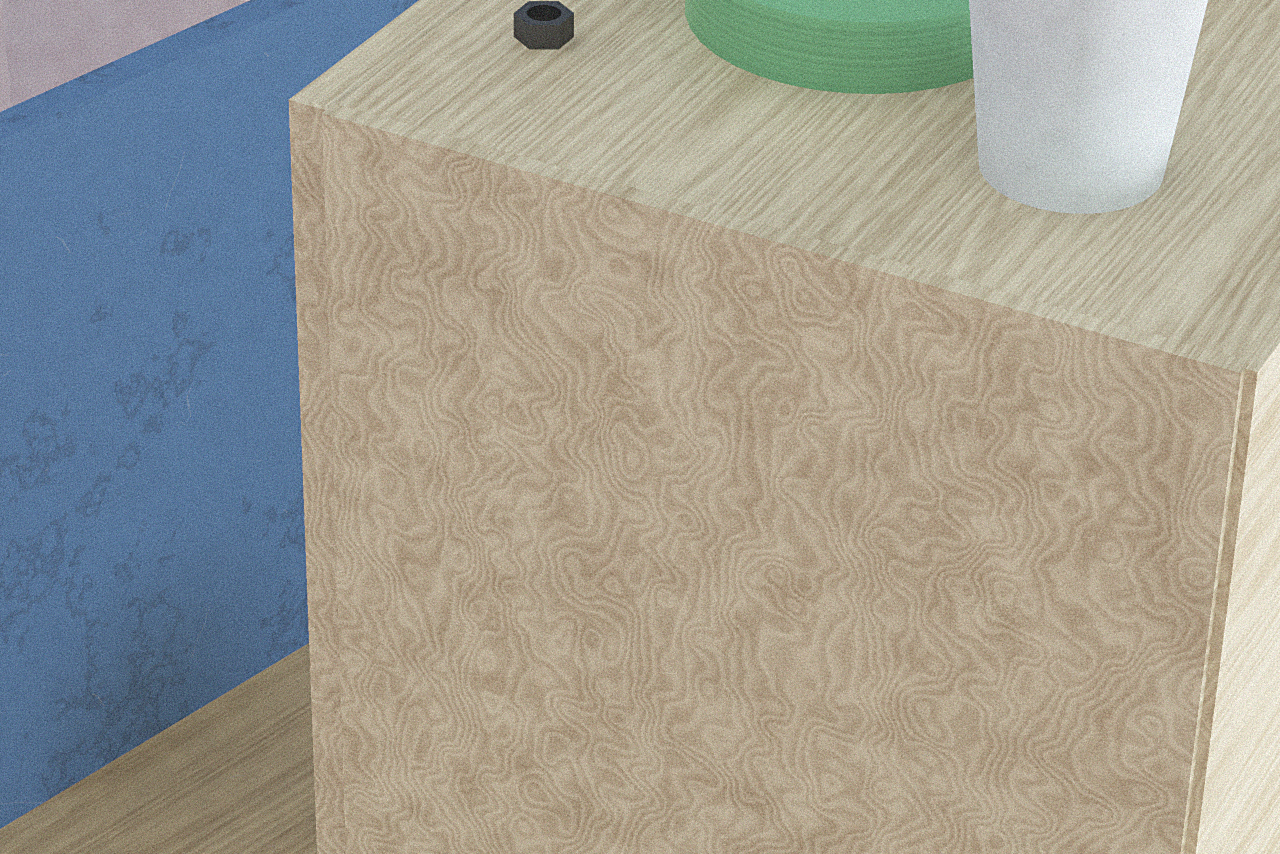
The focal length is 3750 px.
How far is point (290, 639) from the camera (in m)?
1.95
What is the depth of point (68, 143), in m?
1.68
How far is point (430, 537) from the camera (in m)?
1.17
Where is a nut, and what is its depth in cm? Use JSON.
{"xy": [543, 25], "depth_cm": 113.7}
